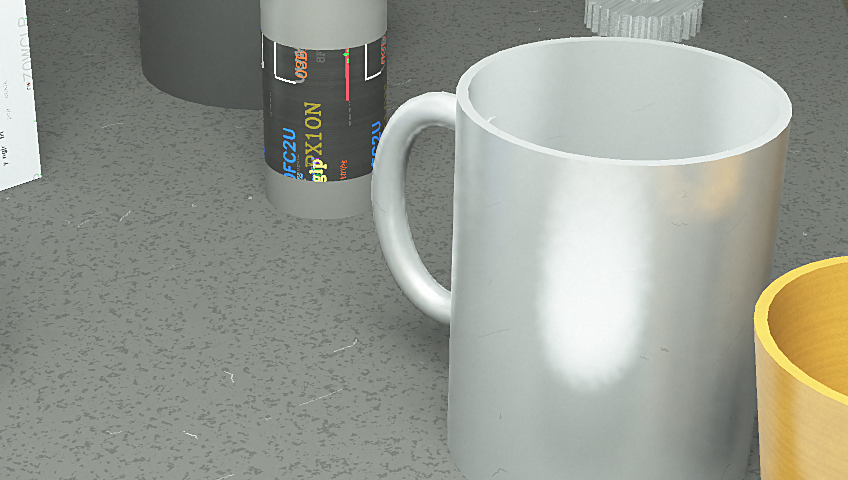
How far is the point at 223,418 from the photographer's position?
50.3 cm

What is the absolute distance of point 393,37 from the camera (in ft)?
2.57

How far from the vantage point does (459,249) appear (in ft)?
1.49

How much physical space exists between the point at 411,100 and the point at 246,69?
0.732 feet

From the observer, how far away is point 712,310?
0.43 m

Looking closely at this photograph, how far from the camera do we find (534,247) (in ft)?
1.40

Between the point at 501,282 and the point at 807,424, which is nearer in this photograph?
the point at 807,424

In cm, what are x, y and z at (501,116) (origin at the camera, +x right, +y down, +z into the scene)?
(2.2, -3.4, 48.0)

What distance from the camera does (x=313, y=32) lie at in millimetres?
586

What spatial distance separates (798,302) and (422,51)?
379 mm

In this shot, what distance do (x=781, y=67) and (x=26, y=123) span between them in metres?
0.33

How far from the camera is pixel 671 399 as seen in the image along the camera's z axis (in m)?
0.44

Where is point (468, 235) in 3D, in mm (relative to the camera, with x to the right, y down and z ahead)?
(12, -1, 447)

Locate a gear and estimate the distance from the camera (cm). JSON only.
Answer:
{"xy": [645, 18], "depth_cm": 77.4}

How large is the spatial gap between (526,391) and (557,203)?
0.184 feet

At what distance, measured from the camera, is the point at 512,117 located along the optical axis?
483 mm

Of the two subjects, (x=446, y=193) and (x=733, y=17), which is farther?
(x=733, y=17)

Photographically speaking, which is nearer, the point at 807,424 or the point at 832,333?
the point at 807,424
